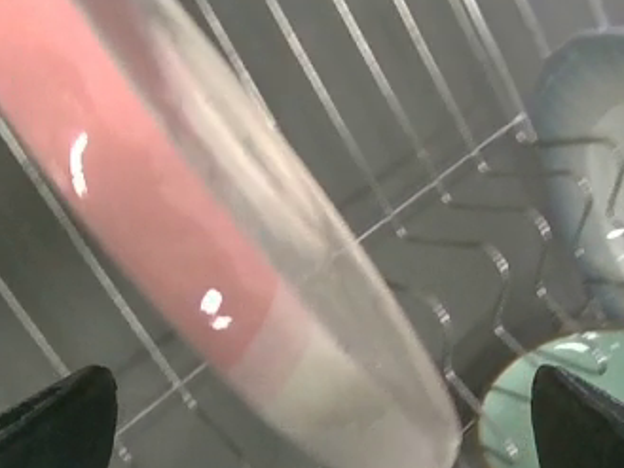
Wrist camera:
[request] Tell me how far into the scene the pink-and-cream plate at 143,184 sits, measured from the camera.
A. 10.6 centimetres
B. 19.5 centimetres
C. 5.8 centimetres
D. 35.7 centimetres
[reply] A
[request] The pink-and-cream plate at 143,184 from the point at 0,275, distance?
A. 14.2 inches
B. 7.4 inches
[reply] B
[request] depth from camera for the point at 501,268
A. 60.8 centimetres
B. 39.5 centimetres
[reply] B
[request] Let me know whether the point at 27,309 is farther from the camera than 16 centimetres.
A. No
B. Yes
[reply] B
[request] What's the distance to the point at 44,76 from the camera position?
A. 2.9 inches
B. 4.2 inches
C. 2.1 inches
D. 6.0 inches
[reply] B
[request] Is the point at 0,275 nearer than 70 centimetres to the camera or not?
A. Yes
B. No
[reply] A
